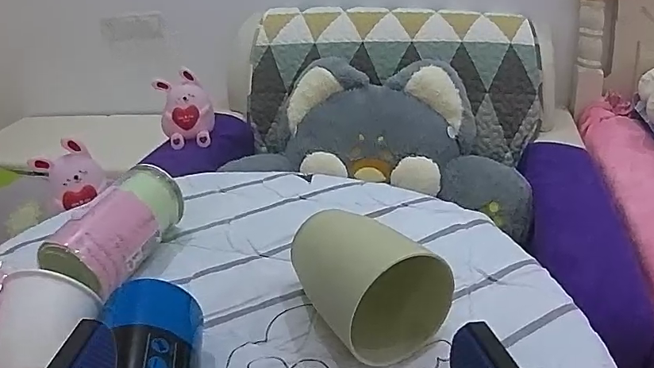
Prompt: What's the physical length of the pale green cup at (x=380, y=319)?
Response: 117 millimeters

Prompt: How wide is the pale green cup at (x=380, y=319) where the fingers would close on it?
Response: 72 millimeters

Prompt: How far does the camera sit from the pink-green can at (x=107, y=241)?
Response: 361 millimeters

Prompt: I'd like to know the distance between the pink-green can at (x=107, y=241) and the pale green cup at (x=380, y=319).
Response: 210 millimeters

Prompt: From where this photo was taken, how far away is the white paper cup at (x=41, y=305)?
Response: 266 millimeters

